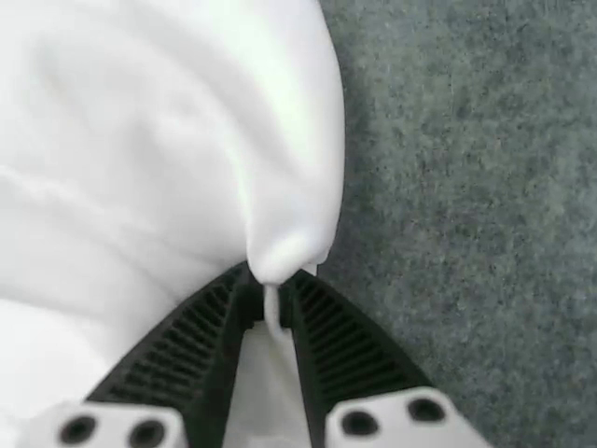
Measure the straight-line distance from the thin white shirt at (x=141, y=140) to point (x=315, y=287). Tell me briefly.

0.071 metres

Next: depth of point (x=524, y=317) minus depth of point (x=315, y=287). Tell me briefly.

0.028 metres more distance.

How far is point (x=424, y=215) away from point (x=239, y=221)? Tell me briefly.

The distance is about 0.062 metres.

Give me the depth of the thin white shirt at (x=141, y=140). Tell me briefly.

Approximately 0.132 metres.

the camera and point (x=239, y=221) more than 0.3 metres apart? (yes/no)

no

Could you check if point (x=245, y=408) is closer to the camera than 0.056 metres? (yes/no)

no

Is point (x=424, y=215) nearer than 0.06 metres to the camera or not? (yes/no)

no

